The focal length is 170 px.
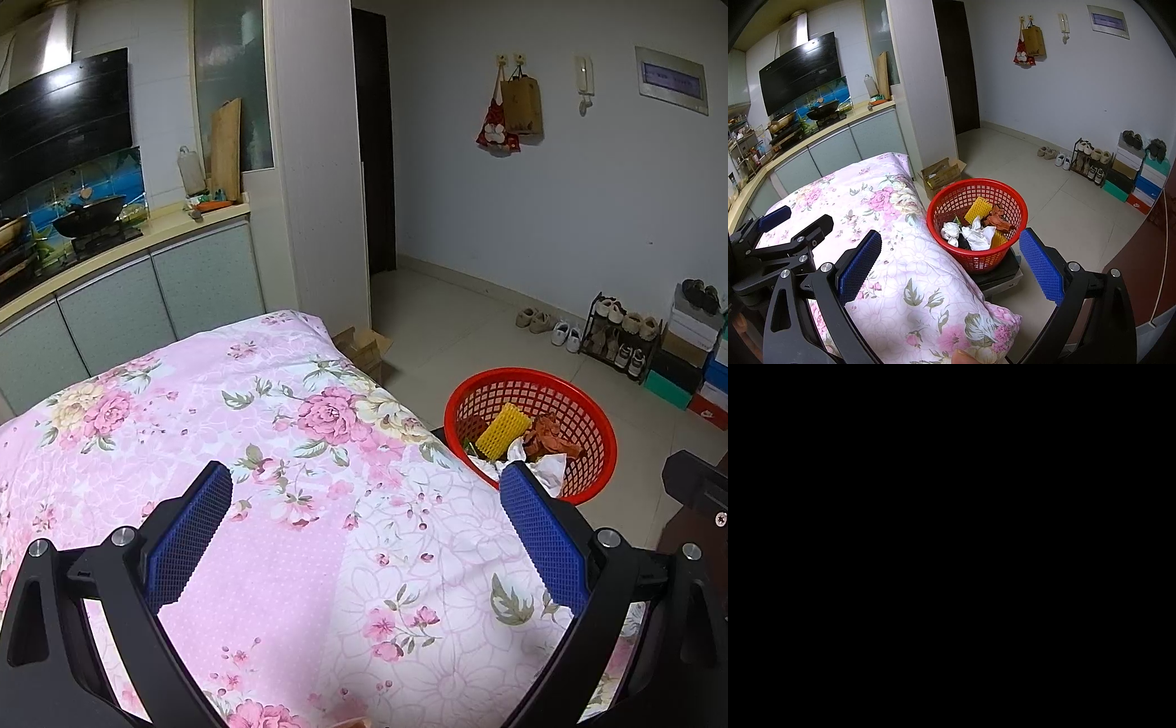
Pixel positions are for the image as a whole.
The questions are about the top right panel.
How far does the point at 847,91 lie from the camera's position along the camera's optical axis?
1310 millimetres

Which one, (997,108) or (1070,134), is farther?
(997,108)

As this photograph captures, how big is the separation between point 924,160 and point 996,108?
151.4cm

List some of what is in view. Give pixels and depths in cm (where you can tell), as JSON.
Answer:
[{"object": "shoe rack", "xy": [1092, 162], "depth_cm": 118.2}, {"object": "orange-brown wrapper", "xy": [998, 219], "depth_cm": 36.2}, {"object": "red mesh basket", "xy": [949, 204]}, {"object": "cardboard box", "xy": [940, 175], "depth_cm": 122.4}, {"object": "floral-covered table", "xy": [885, 212], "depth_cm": 34.6}]

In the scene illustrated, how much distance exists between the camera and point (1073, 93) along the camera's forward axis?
118.0 cm

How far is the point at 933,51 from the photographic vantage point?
0.88 meters

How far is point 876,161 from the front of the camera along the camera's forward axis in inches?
21.93

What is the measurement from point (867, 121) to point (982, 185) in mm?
1094

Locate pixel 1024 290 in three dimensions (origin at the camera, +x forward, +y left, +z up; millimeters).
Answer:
(716, -390, -555)

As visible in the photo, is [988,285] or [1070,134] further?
[1070,134]

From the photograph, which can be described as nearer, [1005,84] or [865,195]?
[865,195]

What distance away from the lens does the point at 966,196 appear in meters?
0.44

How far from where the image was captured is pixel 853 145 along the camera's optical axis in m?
1.14

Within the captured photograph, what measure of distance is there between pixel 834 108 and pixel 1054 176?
80.59 inches

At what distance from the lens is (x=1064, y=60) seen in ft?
3.44

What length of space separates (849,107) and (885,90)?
1.920 ft

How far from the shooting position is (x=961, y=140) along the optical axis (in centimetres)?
223.1

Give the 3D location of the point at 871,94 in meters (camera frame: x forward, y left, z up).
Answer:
(1.409, 0.782, 0.883)
